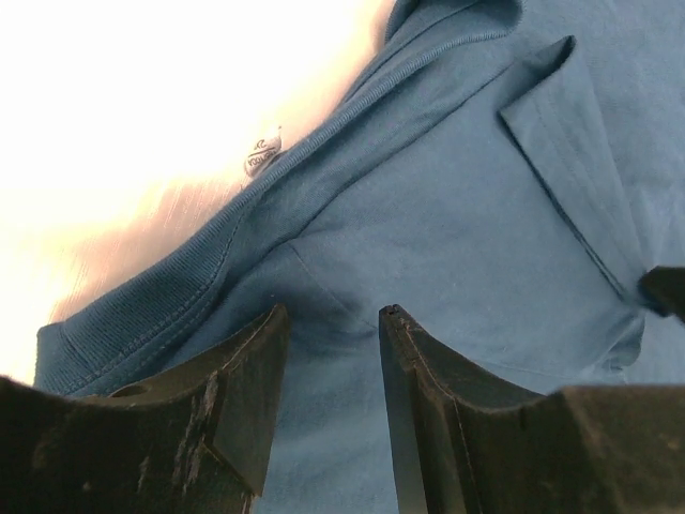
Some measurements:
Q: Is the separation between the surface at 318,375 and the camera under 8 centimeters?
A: no
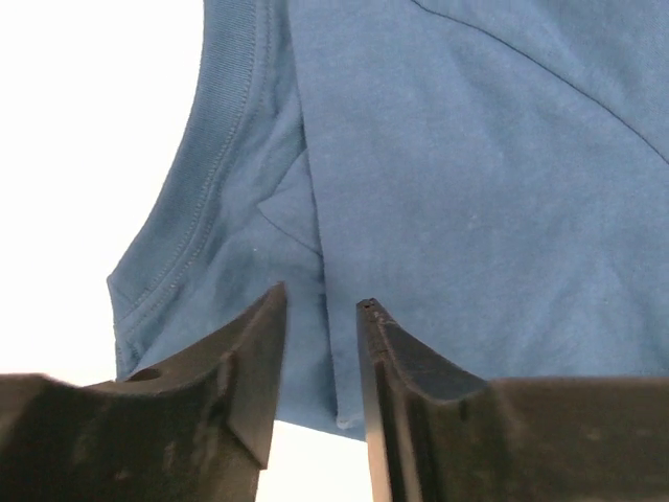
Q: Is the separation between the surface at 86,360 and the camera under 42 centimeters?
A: yes
